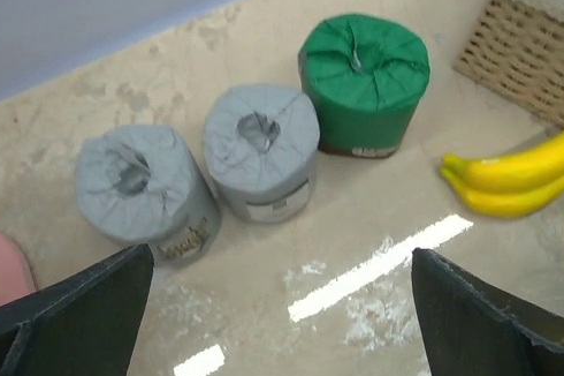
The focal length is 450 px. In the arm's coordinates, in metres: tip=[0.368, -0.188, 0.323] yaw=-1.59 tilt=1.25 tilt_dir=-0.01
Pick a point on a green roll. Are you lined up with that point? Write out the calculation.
Green roll: pixel (364, 76)
Spot straight below the gripper: (301, 336)
Error right in the image ≈ 0.059 m
Error up in the image ≈ 0.214 m
Image right, in the arm's axes = (cos(yaw), sin(yaw)) = (cos(-1.59), sin(-1.59)) = (-0.019, -1.000)
Image up, in the arm's axes = (-sin(yaw), cos(yaw)) = (1.000, -0.019)
Move = error right × image right + error up × image up = 0.059 × (-0.019, -1.000) + 0.214 × (1.000, -0.019) = (0.213, -0.063) m
New position = tip + move = (0.368, -0.188) + (0.213, -0.063) = (0.581, -0.251) m
Length of the move = √(0.213² + (-0.063)²) = 0.222 m
Lined up (within 0.02 m)? 0.222 ≥ 0.02, so no
